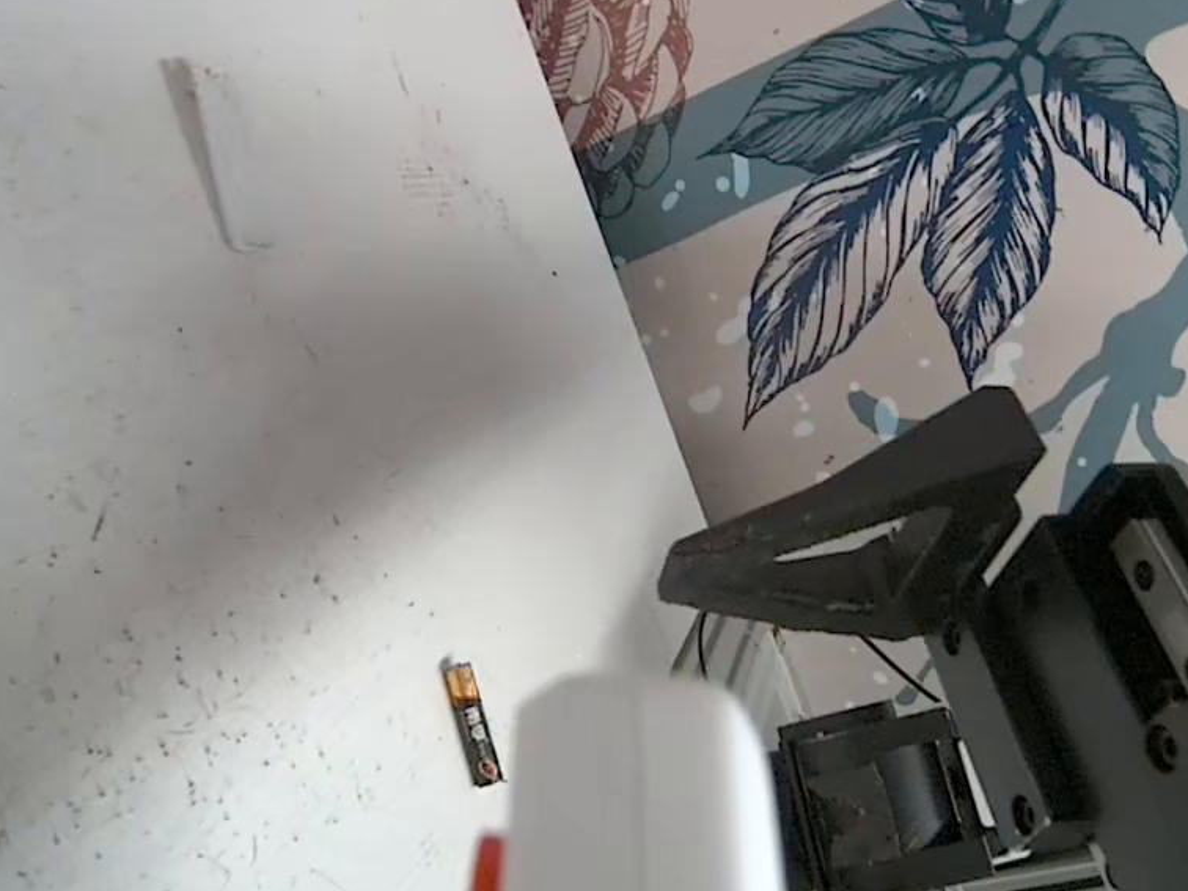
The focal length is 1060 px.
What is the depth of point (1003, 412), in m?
0.218
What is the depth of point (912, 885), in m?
0.461
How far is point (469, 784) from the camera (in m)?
0.400
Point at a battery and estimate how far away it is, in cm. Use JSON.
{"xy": [456, 670], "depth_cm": 40.9}
